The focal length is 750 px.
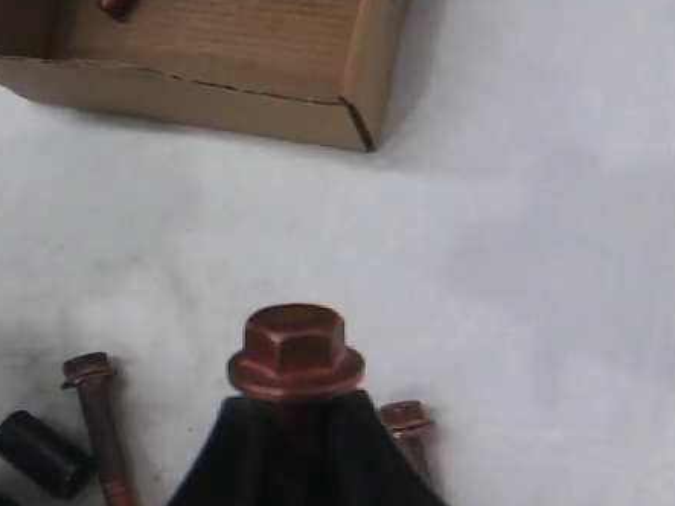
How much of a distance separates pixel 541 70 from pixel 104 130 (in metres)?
0.162

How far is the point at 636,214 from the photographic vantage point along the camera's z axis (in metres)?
0.246

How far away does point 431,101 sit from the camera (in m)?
0.262

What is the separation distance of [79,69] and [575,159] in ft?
0.544

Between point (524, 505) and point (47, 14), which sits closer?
point (524, 505)

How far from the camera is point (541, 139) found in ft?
0.834

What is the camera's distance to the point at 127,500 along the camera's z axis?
25.6cm

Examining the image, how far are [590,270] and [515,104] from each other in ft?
0.198

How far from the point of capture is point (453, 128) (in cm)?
26.0

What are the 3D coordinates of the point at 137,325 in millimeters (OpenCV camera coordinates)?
(-73, 26, 270)

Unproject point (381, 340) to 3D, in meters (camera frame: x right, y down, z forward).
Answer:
(0.015, 0.029, 0.255)

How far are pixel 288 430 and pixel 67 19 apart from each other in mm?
251

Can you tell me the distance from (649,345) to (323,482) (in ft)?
0.558

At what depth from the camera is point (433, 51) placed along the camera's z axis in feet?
0.869

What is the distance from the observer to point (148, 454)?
0.862 ft

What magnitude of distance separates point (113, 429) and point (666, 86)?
0.717 ft

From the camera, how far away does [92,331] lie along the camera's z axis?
0.893 feet

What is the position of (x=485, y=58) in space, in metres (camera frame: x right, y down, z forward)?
(0.051, -0.067, 0.261)

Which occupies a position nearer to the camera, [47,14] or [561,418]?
[561,418]

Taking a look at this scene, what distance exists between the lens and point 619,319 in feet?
0.797
